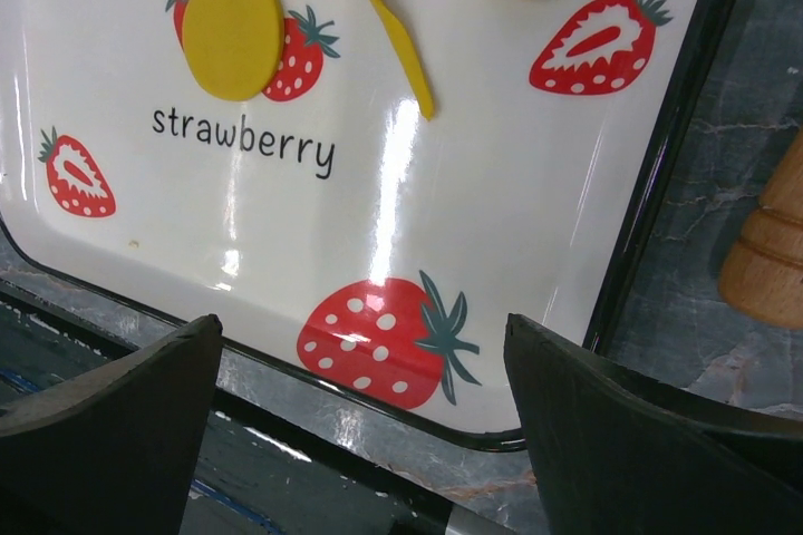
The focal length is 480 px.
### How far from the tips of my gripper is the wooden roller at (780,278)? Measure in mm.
Approx. 119 millimetres.

